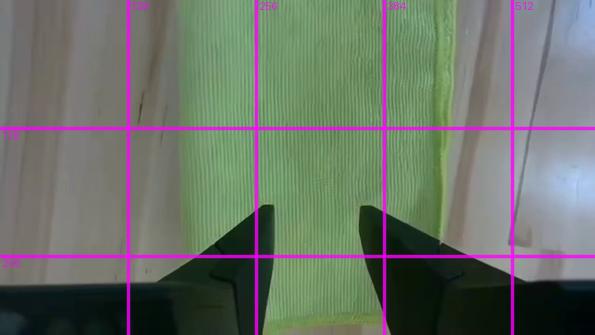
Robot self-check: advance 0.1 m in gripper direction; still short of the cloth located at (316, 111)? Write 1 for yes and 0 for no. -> 0
